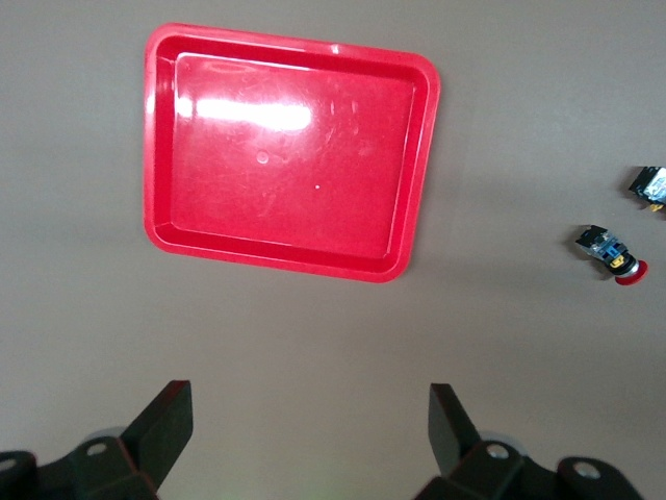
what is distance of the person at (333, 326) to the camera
I don't see a person.
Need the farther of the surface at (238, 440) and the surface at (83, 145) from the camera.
Between the surface at (238, 440) and the surface at (83, 145), the more distant from the lens is the surface at (238, 440).
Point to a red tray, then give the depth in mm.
(291, 167), 499 millimetres
